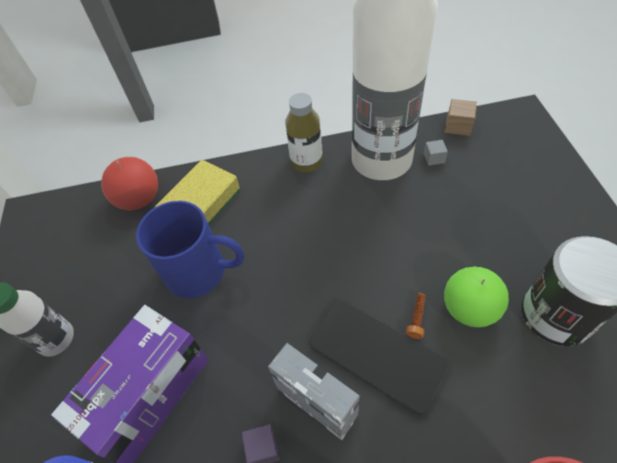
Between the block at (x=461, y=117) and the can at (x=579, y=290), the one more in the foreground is the can.
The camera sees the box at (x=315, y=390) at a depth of 432 millimetres.
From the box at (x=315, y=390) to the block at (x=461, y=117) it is 450 millimetres.
